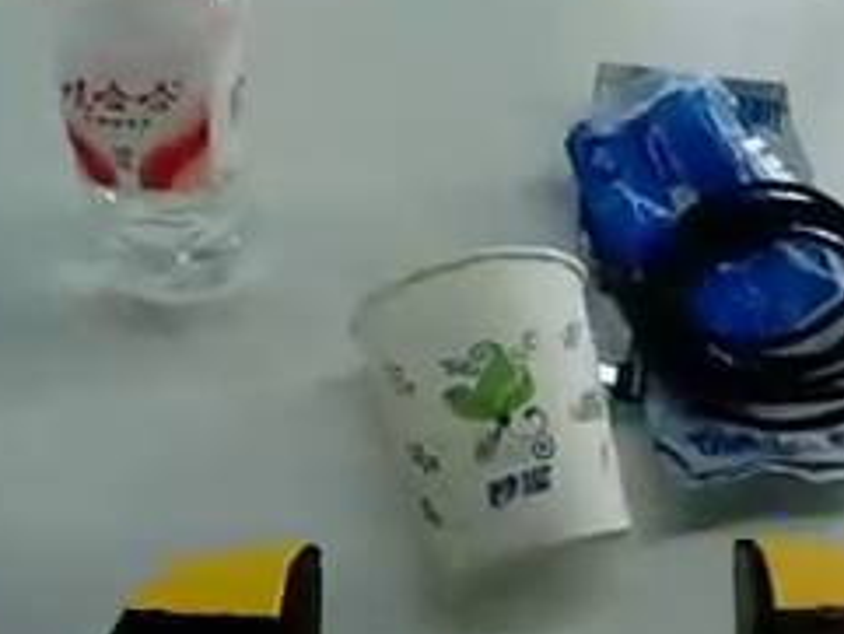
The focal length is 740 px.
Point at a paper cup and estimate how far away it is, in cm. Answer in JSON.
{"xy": [481, 338], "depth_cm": 19.1}
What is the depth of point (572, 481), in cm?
17.6
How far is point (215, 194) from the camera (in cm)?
20.2
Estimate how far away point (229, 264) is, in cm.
23.8
